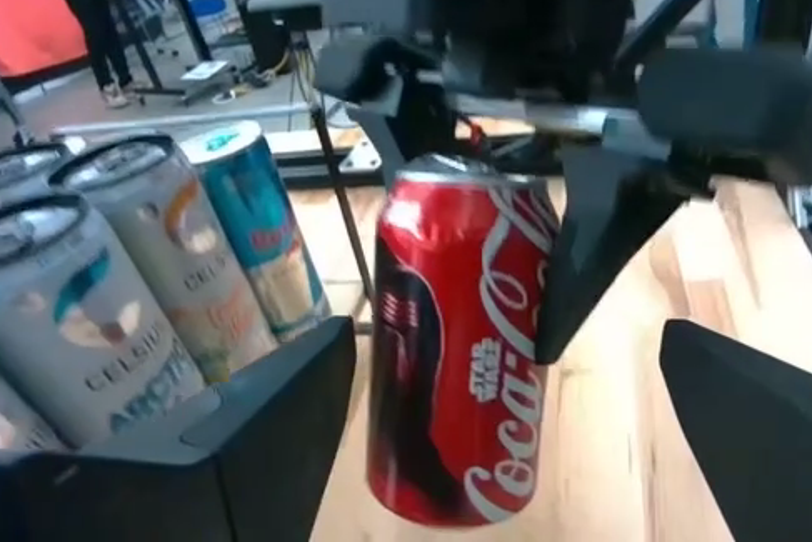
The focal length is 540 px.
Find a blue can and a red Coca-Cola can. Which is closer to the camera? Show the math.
Blue can: pixel (227, 152), depth ≈ 28.4 cm
Red Coca-Cola can: pixel (467, 222), depth ≈ 16.6 cm
Comparison: 16.6 < 28.4
Closer to the camera: red Coca-Cola can
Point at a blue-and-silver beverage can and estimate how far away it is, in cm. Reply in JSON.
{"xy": [30, 277], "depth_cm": 17.6}
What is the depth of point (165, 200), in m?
0.23
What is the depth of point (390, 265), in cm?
17.4
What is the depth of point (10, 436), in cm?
17.3
